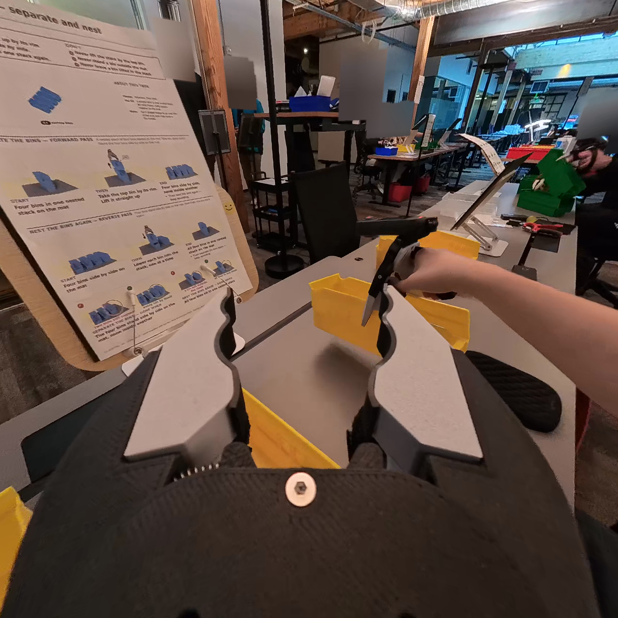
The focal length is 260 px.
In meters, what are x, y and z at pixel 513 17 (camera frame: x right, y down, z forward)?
(3.355, -4.775, 4.253)

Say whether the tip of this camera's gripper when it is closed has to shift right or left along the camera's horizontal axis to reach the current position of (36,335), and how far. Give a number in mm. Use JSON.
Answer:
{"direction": "left", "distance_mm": 1812}

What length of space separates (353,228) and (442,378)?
1413 mm

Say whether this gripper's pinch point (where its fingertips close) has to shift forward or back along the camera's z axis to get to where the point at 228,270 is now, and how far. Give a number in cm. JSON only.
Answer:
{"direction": "forward", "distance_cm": 36.0}

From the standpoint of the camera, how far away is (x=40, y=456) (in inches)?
15.93

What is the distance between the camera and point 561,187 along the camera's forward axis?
1431 millimetres

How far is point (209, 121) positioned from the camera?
7.097 feet

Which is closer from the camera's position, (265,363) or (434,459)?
(434,459)

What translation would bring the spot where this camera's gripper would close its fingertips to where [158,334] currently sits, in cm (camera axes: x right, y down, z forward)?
(-24.6, 5.6, 27.3)

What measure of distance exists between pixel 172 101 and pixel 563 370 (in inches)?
26.82

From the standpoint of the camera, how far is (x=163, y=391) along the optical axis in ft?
0.244

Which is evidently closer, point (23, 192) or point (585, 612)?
point (585, 612)

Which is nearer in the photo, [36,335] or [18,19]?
[18,19]

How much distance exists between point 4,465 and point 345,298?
599 mm

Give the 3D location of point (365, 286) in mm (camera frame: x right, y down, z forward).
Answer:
(122, -47, 556)

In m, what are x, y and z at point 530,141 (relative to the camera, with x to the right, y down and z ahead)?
(3.510, -2.645, 4.101)

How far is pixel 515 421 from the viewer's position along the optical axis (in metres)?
0.066

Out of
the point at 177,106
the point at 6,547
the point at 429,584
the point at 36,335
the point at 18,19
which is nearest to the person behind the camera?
the point at 429,584

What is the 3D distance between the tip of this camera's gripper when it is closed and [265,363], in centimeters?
44.5

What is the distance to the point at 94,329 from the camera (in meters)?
0.370

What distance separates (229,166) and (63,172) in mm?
2878

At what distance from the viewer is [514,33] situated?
460.5cm

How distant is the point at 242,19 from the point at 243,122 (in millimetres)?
3130

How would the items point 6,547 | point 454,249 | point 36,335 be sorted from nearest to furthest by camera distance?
point 6,547
point 454,249
point 36,335

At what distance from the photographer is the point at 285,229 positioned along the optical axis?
10.976ft

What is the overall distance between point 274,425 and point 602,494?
1450 millimetres

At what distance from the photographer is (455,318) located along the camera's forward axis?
1.469 ft
